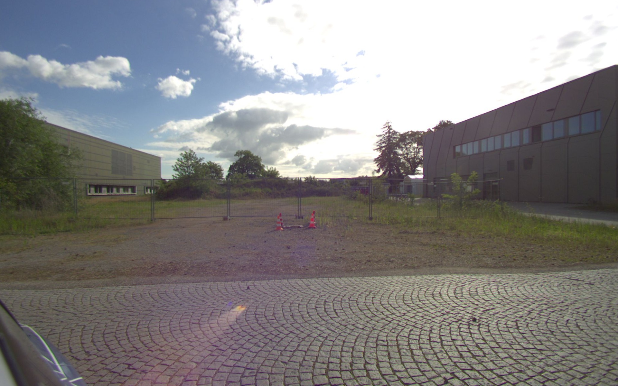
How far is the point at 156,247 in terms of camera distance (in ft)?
27.7

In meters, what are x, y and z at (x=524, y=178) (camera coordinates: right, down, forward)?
(21.59, -1.27, 31.43)

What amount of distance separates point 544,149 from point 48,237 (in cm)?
3579

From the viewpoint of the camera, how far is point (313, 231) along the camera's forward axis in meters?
11.2

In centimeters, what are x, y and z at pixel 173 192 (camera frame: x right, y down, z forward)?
(-2109, 5, 5164)

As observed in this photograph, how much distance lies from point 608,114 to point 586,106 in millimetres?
1997

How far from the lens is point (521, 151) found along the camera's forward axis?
105ft

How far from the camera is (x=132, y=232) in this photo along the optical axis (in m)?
11.9

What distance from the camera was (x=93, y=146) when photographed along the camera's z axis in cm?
5239

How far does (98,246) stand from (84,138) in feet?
168

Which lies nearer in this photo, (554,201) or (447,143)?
(554,201)

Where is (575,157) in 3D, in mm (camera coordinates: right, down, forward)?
(22079, -2757, 26078)

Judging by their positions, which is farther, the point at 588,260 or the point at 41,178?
the point at 41,178

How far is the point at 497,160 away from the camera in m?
34.8

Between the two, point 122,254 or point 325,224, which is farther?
point 325,224

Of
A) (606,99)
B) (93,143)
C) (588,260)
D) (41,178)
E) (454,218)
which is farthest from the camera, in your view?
(93,143)

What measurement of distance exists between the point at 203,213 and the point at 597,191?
2900 cm

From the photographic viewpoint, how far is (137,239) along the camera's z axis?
398 inches

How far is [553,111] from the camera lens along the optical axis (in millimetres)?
28068

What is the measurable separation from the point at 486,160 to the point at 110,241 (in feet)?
126

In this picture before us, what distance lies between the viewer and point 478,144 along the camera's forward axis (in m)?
38.6

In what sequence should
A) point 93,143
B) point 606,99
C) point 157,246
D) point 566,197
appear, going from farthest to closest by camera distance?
point 93,143, point 566,197, point 606,99, point 157,246

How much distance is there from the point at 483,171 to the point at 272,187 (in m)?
43.1
